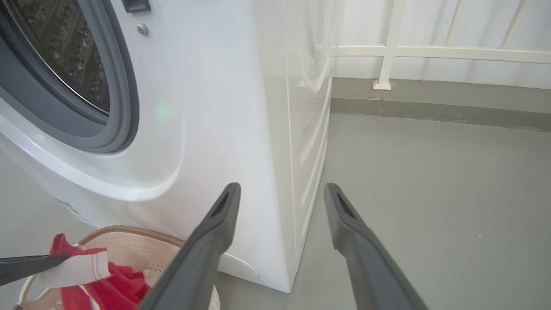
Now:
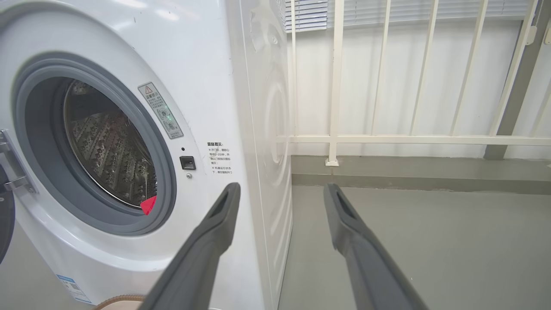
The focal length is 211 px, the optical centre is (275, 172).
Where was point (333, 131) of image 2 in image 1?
[391, 40]
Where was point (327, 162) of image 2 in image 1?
[376, 85]
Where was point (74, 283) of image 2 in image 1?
[73, 208]
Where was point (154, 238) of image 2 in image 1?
[128, 157]
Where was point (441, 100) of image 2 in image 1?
out of view
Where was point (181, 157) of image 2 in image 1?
out of view
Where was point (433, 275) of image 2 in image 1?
[508, 235]
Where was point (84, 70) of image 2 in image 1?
out of view
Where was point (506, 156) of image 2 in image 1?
out of view
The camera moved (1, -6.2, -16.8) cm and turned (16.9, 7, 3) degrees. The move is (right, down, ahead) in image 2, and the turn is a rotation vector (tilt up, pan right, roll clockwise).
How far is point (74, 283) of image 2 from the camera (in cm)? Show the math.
Same point in image 1: (73, 208)
Lens distortion: too large to triangulate
Estimated depth ≈ 54.8 cm
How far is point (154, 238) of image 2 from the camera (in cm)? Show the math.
Same point in image 1: (128, 157)
Lens distortion: small
Corrected for the turn = (128, 157) rotated by (-16.9, -7, -3) degrees = (81, 232)
Disparity in x = 81 − 154 = -73 px
Pixels from centre = 81 − 275 = -194 px
Depth = (focal length × move right − pixels from centre × move ahead) / disparity = (211 × 1 − (-194) × (-16.8)) / (-73) = (211 − 3259.2) / (-73) = -3048.2 / (-73) = 41.8 cm
